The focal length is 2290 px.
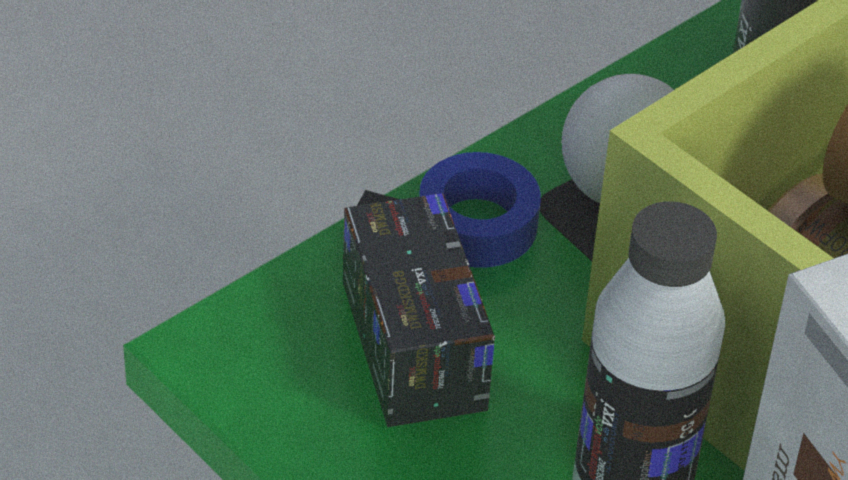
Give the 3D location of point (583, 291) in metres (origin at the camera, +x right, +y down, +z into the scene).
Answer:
(0.069, 0.022, 0.985)

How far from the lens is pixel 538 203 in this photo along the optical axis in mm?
995

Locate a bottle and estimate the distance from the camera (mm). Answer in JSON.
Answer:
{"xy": [653, 353], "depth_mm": 821}

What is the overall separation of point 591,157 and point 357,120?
972 millimetres

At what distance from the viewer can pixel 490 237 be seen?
3.214 feet

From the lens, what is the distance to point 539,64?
79.01 inches

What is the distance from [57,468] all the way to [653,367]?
0.922 metres

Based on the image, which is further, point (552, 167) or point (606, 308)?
point (552, 167)

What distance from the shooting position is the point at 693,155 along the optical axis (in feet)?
2.981

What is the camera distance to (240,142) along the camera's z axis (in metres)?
1.921

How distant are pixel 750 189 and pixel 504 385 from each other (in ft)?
0.437

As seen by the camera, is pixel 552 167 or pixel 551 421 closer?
pixel 551 421

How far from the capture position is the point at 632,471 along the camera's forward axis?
2.844ft

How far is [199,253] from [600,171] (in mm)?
882

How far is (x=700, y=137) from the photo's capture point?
0.904 m

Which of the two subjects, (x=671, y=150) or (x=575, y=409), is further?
(x=575, y=409)

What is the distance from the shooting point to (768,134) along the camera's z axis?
0.945 m

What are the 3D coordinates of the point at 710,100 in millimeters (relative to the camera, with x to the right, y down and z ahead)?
(112, -54, 893)
